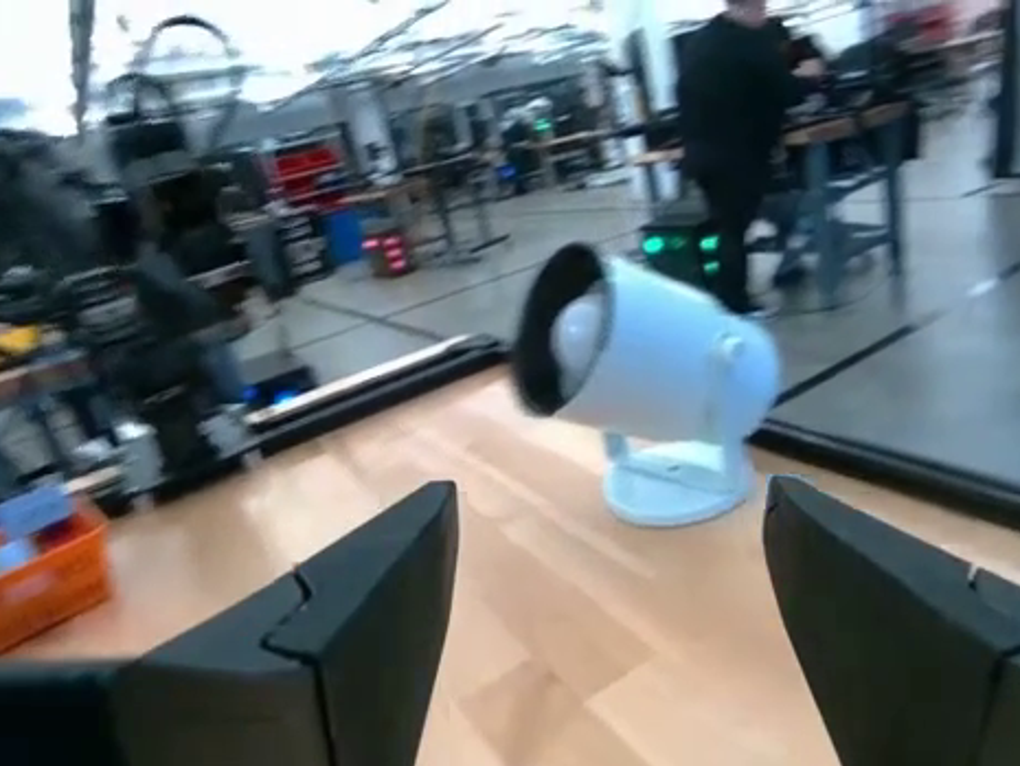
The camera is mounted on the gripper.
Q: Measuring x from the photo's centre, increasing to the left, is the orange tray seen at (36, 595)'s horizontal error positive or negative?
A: positive
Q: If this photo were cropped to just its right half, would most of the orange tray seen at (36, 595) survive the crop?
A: no
